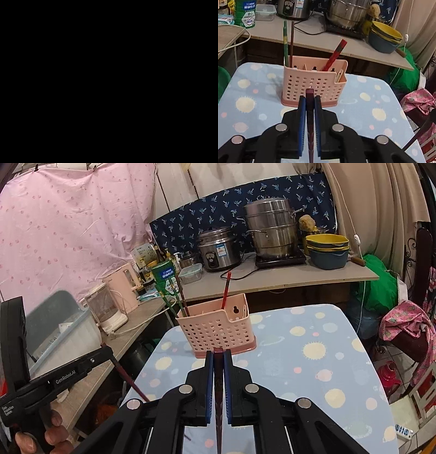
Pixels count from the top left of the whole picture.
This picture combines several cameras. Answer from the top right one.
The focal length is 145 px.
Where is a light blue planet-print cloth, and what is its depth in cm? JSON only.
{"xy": [368, 106], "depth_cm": 47.9}
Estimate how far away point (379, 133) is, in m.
0.383
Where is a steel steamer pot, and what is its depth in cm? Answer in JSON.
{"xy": [350, 4], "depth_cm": 78.2}
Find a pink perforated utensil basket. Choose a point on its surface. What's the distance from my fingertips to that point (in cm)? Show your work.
Where the fingertips would meet: at (309, 99), depth ≈ 13.1 cm
Pink perforated utensil basket: at (312, 83), depth ≈ 38.7 cm
Ahead = object depth − fingertip depth = 38.7 − 13.1 = 25.6 cm
Right of the fingertips ≈ 0.8 cm
Down from the fingertips ≈ 2.5 cm
Distance = √(ahead² + right² + down²) = √(25.6² + 0.8² + 2.5²) = 25.7 cm
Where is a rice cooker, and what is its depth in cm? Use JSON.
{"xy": [294, 2], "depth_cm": 87.0}
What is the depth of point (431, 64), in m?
1.064
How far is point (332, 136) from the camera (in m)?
0.075
